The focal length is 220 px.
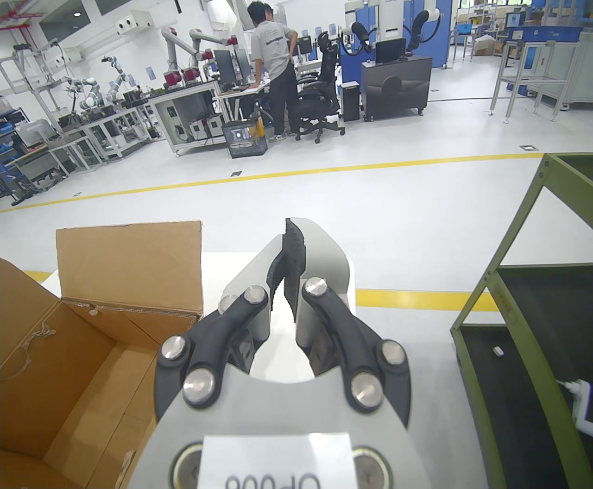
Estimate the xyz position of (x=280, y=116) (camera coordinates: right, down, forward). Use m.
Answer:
(-0.102, -1.518, 2.784)

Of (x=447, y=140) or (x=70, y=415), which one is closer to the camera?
(x=70, y=415)

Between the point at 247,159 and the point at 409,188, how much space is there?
6.223 ft

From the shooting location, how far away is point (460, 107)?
2763 mm

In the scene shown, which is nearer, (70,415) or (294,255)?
(294,255)

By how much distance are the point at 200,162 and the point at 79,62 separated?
479.7 cm

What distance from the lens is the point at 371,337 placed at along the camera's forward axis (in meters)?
0.074

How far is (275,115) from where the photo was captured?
9.098ft

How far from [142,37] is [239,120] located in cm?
406.1

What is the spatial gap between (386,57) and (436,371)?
132.67 inches

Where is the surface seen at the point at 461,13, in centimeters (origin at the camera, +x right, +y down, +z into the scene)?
(360.9, -465.6, 399.4)

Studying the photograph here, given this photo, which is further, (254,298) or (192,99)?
(192,99)

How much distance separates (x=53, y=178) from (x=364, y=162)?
5387 millimetres

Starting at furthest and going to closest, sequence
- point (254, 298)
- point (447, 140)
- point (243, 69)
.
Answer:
point (243, 69) → point (447, 140) → point (254, 298)

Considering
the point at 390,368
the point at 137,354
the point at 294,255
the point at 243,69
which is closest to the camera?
the point at 390,368

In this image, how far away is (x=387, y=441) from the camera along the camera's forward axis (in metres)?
0.047

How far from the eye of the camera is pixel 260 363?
374mm

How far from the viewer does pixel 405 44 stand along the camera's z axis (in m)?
2.518

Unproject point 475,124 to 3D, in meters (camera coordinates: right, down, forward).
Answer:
(2.085, -1.248, 2.305)

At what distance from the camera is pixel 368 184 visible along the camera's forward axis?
182.0 cm

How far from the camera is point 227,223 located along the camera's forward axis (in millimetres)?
1793

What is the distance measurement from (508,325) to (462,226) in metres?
0.997

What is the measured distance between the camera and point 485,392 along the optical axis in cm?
61.2
